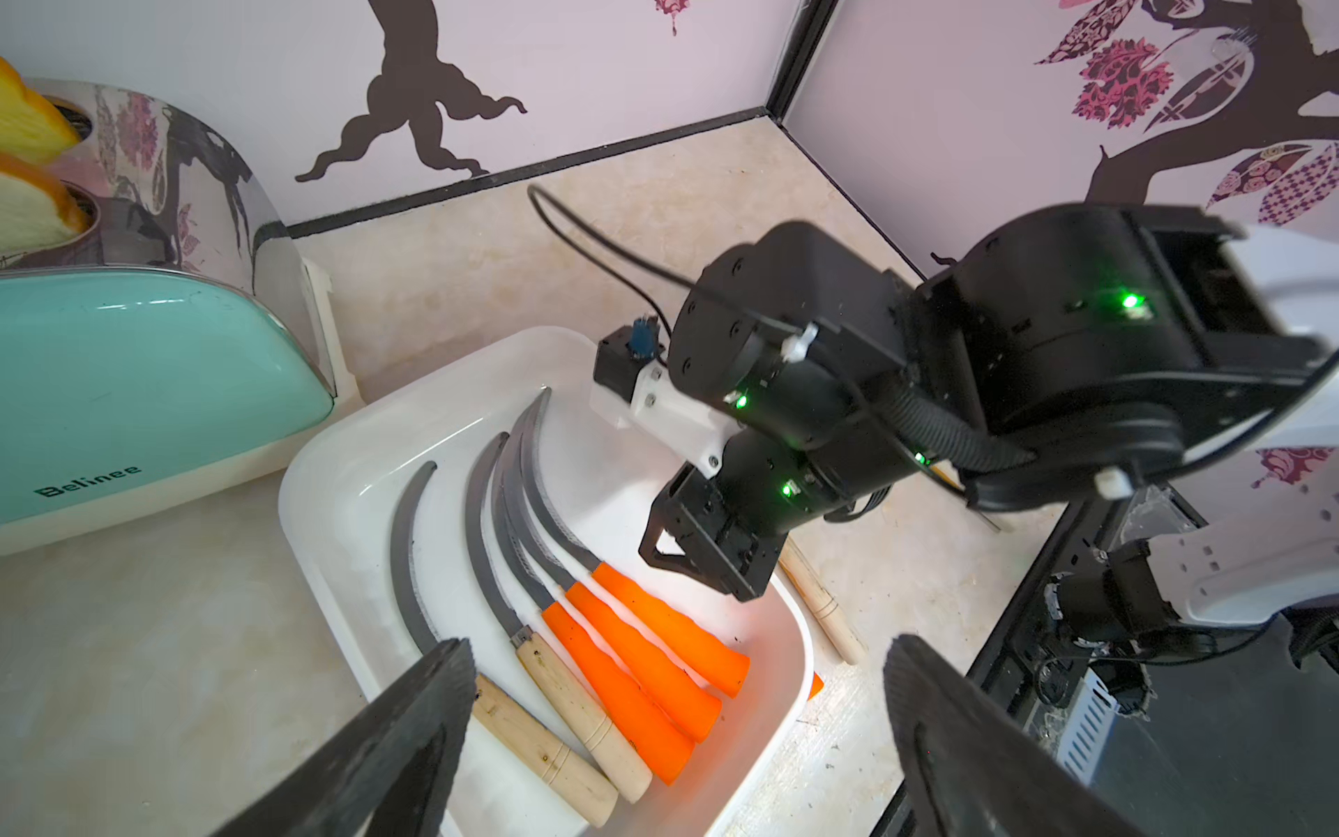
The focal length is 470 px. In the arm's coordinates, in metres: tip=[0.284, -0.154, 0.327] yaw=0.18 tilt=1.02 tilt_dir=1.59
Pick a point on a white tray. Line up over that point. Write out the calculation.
White tray: at (607, 469)
Going straight down, the gripper lands at: (575, 687)
Offset right in the picture ≈ 0.015 m
Offset up in the picture ≈ 0.165 m
Picture right, in the arm's axes = (cos(yaw), sin(yaw)) = (cos(0.18), sin(0.18)) = (0.984, 0.179)
Picture up, in the arm's axes = (-sin(yaw), cos(yaw)) = (-0.179, 0.984)
Move = offset right × picture right + offset up × picture up = 0.015 × (0.984, 0.179) + 0.165 × (-0.179, 0.984) = (-0.015, 0.165) m
Goal = tip + move = (0.284, -0.154) + (-0.015, 0.165) = (0.269, 0.011) m
Length of the move = √((-0.015)² + 0.165²) = 0.166 m
Lined up already (within 0.02 m)? 0.166 ≥ 0.02, so no
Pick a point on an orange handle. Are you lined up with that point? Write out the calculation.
Orange handle: at (699, 649)
Going straight down, the gripper lands at: (575, 687)
Offset right in the picture ≈ 0.097 m
Offset up in the picture ≈ 0.025 m
Picture right, in the arm's axes = (cos(yaw), sin(yaw)) = (cos(0.18), sin(0.18)) = (0.984, 0.179)
Picture up, in the arm's axes = (-sin(yaw), cos(yaw)) = (-0.179, 0.984)
Move = offset right × picture right + offset up × picture up = 0.097 × (0.984, 0.179) + 0.025 × (-0.179, 0.984) = (0.091, 0.042) m
Goal = tip + move = (0.284, -0.154) + (0.091, 0.042) = (0.375, -0.112) m
Length of the move = √(0.091² + 0.042²) = 0.100 m
Lined up (within 0.02 m)? 0.100 ≥ 0.02, so no
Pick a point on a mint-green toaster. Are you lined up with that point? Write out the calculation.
Mint-green toaster: at (169, 347)
Going straight down, the gripper lands at: (575, 687)
Offset right in the picture ≈ -0.237 m
Offset up in the picture ≈ 0.146 m
Picture right, in the arm's axes = (cos(yaw), sin(yaw)) = (cos(0.18), sin(0.18)) = (0.984, 0.179)
Picture up, in the arm's axes = (-sin(yaw), cos(yaw)) = (-0.179, 0.984)
Move = offset right × picture right + offset up × picture up = -0.237 × (0.984, 0.179) + 0.146 × (-0.179, 0.984) = (-0.259, 0.101) m
Goal = tip + move = (0.284, -0.154) + (-0.259, 0.101) = (0.025, -0.053) m
Length of the move = √((-0.259)² + 0.101²) = 0.278 m
Lined up (within 0.02 m)? 0.278 ≥ 0.02, so no
